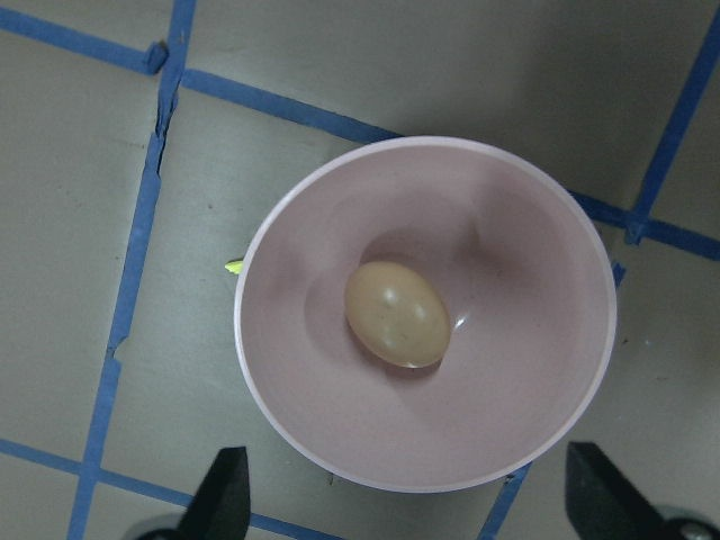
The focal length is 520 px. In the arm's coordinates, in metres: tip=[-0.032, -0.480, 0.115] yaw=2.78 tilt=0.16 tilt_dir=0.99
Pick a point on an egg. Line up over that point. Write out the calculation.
Egg: at (396, 312)
Where the gripper would land: (396, 349)
Error right in the picture ≈ 0.000 m
Error up in the picture ≈ 0.018 m
Picture right, in the arm's axes = (cos(yaw), sin(yaw)) = (cos(2.78), sin(2.78)) = (-0.935, 0.354)
Picture up, in the arm's axes = (-sin(yaw), cos(yaw)) = (-0.354, -0.935)
Move = error right * picture right + error up * picture up = 0.000 * (-0.935, 0.354) + 0.018 * (-0.354, -0.935) = (-0.006, -0.017) m
Goal = tip + move = (-0.032, -0.480) + (-0.006, -0.017) = (-0.038, -0.497) m
Distance to move = sqrt((-0.006)^2 + (-0.017)^2) = 0.018 m
Lined up already (within 0.02 m)? 0.018 < 0.02, so yes
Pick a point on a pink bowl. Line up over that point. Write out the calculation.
Pink bowl: at (456, 208)
Where the gripper would land: (396, 349)
Error right in the picture ≈ 0.028 m
Error up in the picture ≈ 0.063 m
Picture right, in the arm's axes = (cos(yaw), sin(yaw)) = (cos(2.78), sin(2.78)) = (-0.935, 0.354)
Picture up, in the arm's axes = (-sin(yaw), cos(yaw)) = (-0.354, -0.935)
Move = error right * picture right + error up * picture up = 0.028 * (-0.935, 0.354) + 0.063 * (-0.354, -0.935) = (-0.048, -0.049) m
Goal = tip + move = (-0.032, -0.480) + (-0.048, -0.049) = (-0.080, -0.529) m
Distance to move = sqrt((-0.048)^2 + (-0.049)^2) = 0.069 m
Lined up already (within 0.02 m)? 0.069 >= 0.02, so no
